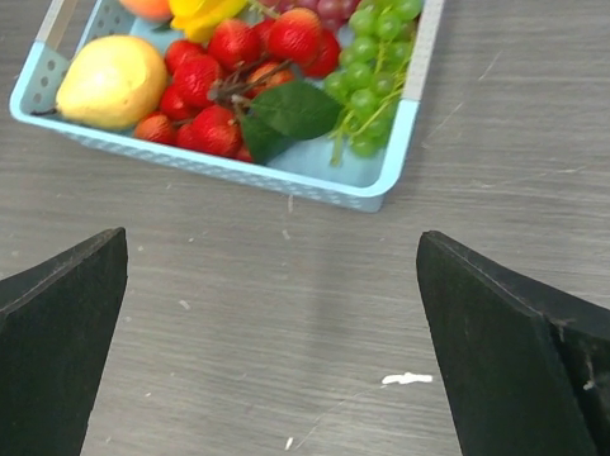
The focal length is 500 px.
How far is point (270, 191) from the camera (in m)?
0.395
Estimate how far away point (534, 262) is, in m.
0.333
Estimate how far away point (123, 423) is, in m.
0.371
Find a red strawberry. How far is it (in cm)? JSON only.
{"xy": [214, 127], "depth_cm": 34.2}
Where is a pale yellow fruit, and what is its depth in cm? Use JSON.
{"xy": [113, 85], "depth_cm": 37.7}
